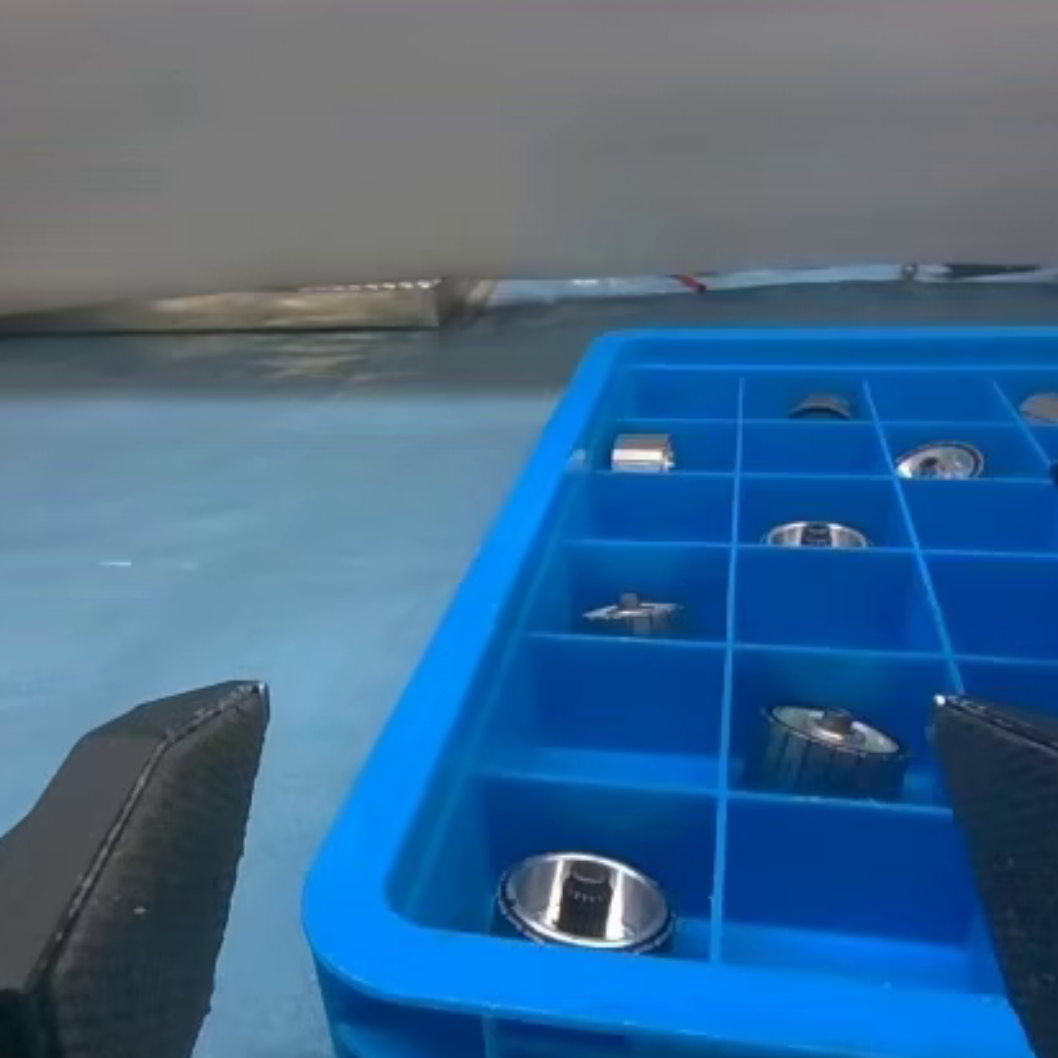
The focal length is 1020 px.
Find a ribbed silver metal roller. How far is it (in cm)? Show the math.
Position in the image: (823, 751)
Edges: (762, 747), (906, 758)
Apparent span = sqrt((906 - 762)^2 + (758 - 747)^2) = 144 px
Actual span ≈ 3.1 cm
Depth = focal length * actual span / apparent span = 1020 * 3.1 / 144 = 22.0 cm
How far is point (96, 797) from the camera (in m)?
0.074
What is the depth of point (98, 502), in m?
0.471
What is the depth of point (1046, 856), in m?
0.083
